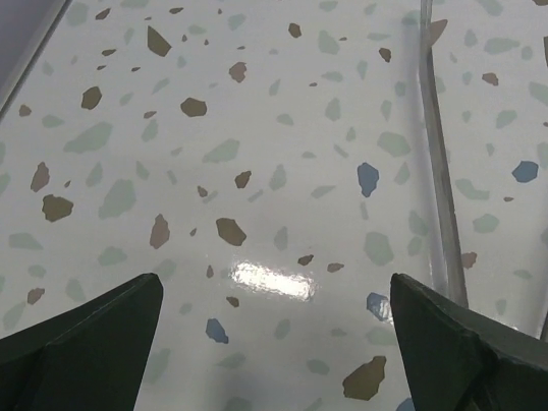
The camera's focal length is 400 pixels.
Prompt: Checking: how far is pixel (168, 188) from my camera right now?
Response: Close to 9.7in.

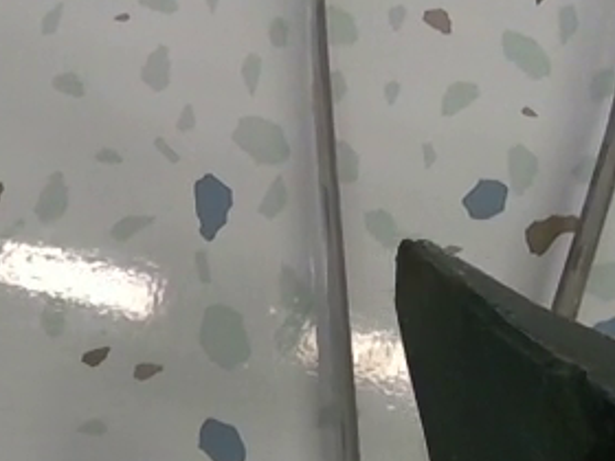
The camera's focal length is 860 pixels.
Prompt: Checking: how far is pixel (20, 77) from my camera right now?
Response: Close to 11.1in.

